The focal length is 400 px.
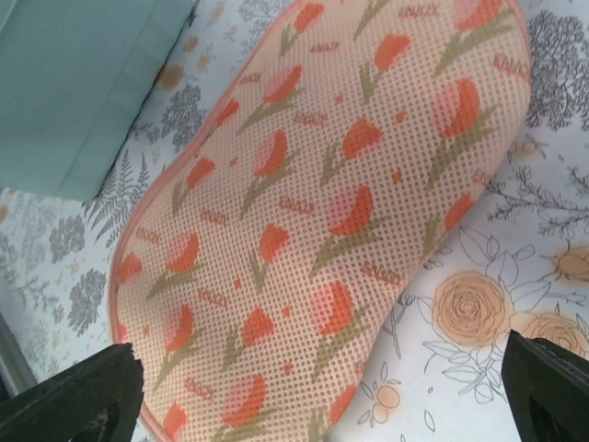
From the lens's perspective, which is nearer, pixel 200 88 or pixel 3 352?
pixel 200 88

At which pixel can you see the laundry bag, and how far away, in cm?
(325,212), 20.7 cm

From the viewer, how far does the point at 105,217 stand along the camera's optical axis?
41.3 cm

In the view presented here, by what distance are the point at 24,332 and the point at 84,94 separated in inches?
10.31

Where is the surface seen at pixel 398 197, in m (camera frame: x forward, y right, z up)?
(0.194, 0.052, 0.012)

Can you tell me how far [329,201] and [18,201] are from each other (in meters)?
0.500

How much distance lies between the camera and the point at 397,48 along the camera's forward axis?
0.207 meters

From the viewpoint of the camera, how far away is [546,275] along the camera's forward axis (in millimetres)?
185

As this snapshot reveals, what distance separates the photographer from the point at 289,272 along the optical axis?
21.3cm

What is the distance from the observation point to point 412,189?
19.2 cm

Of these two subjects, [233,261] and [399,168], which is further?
[233,261]

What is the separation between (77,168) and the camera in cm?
39.8

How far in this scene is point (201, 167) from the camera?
0.857 feet

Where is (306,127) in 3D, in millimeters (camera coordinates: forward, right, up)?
(226, 7, 53)

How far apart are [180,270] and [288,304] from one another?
0.082 meters

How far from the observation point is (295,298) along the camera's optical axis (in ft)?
0.691

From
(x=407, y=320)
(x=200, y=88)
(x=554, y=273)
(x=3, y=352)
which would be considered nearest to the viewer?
(x=554, y=273)
